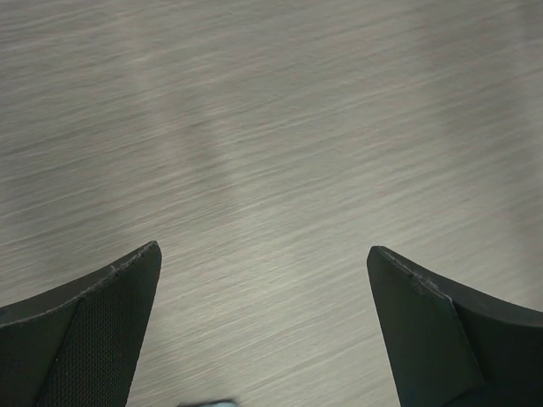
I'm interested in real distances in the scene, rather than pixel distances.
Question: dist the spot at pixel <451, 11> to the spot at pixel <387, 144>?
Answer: Approximately 17.1 centimeters.

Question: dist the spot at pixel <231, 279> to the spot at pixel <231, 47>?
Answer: Approximately 23.6 centimeters.

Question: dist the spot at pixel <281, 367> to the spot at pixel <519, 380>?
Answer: Approximately 35.7 centimeters.

